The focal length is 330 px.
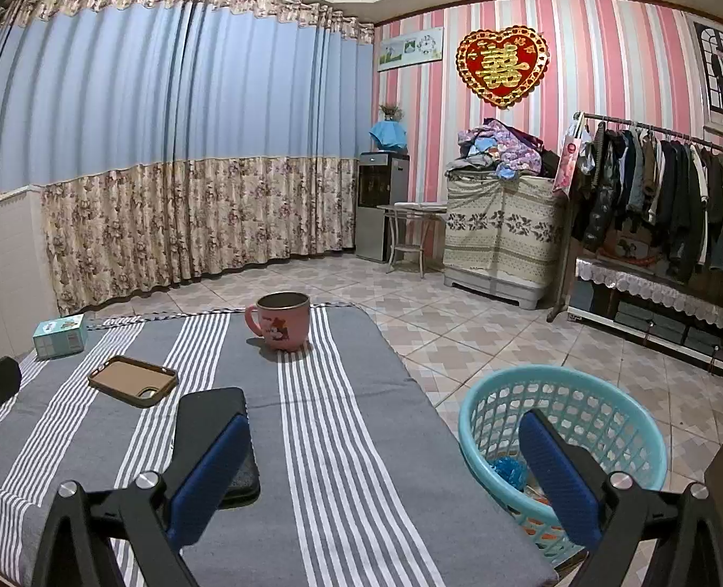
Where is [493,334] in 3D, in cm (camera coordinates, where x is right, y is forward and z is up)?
(70.0, 163.7, -21.0)

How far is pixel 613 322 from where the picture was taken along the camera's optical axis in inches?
62.62

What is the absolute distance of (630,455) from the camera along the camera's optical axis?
26.0cm

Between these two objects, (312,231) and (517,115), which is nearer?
(517,115)

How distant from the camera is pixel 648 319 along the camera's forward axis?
4.664ft

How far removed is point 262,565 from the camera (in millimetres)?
160

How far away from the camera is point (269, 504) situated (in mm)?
217

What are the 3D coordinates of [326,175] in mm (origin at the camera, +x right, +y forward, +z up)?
(-336, 2966, 1115)

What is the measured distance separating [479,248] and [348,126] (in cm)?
184.0

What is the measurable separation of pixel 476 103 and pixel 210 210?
2344 millimetres

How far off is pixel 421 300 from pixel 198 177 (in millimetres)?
1907

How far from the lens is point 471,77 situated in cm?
227.4

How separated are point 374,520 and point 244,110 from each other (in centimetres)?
283.6

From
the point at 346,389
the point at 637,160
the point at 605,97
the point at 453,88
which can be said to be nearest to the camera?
the point at 346,389

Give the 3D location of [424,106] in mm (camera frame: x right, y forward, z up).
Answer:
(557, 2690, 1762)

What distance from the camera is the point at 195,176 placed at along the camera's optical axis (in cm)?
218.0

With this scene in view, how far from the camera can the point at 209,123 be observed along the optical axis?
211.4 cm

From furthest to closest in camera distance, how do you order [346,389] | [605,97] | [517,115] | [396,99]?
[396,99] → [517,115] → [605,97] → [346,389]

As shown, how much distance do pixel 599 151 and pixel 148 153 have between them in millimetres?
2943

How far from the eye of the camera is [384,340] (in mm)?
509

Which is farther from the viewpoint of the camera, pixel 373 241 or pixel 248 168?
pixel 373 241

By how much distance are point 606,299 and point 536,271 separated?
50.7cm

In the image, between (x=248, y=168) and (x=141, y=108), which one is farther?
(x=248, y=168)
